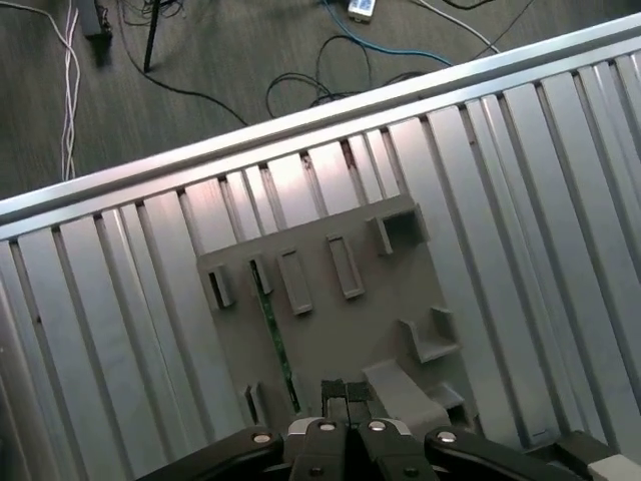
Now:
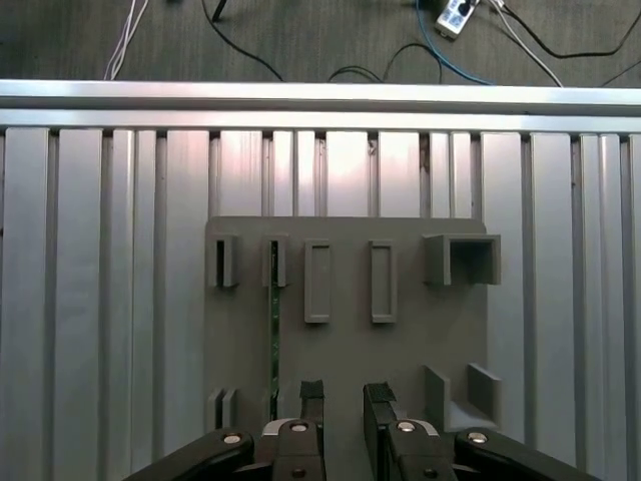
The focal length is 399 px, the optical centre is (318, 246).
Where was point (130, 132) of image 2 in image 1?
[115, 210]
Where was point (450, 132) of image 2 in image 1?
[363, 133]
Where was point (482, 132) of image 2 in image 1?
[387, 125]
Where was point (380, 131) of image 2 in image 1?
[308, 149]
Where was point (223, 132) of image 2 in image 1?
[187, 188]
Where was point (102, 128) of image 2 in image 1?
[92, 214]
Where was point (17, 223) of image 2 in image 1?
[49, 308]
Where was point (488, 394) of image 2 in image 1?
[447, 325]
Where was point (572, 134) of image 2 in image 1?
[458, 104]
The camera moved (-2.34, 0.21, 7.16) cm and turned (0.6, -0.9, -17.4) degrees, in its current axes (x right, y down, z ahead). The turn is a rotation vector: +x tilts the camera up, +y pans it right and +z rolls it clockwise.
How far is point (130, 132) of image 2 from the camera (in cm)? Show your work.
In image 1: (115, 210)
Lens distortion: small
Corrected for the turn = (115, 210) rotated by (-0.6, 0.9, 17.4) degrees = (142, 157)
Shift in y = 157 - 132 = 25 px
Pixels from centre = 157 - 246 = -89 px
Depth = (focal length * move down - pixels from centre * move ahead) / shift = (399 * 0.21 - (-89) * 7.16) / 25 = (83.79 - (-637.24)) / 25 = 721.03 / 25 = 28.8 cm
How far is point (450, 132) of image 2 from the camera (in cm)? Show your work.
In image 1: (363, 133)
Lens distortion: small
Corrected for the turn = (363, 133) rotated by (-0.6, 0.9, 17.4) degrees = (400, 157)
Shift in x = 400 - 450 = -50 px
Pixels from centre = 400 - 318 = 82 px
Depth = (focal length * move right - pixels from centre * move ahead) / shift = (399 * (-2.34) - 82 * 7.16) / (-50) = (-933.66 - 587.12) / (-50) = -1520.78 / (-50) = 30.4 cm
